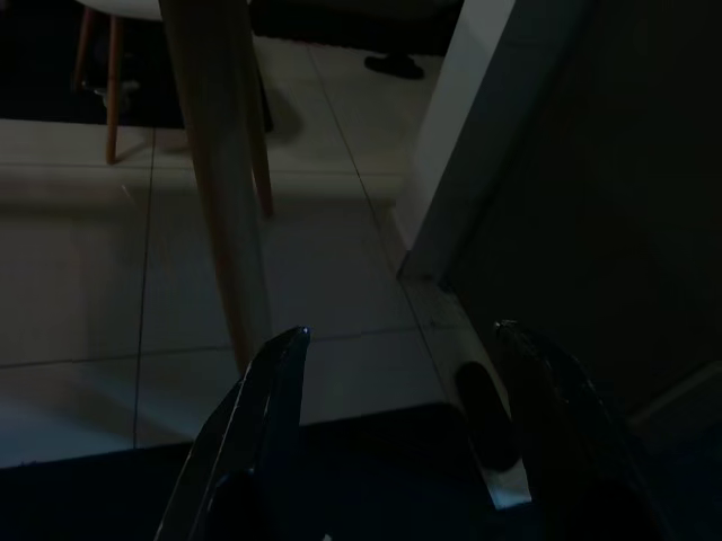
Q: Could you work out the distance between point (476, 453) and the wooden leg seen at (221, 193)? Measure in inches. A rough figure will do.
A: 27 in
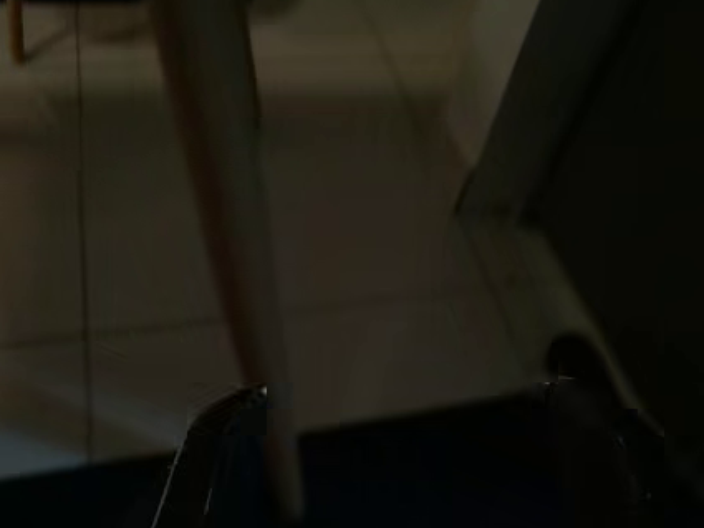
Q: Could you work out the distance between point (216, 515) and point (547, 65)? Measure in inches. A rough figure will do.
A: 35 in
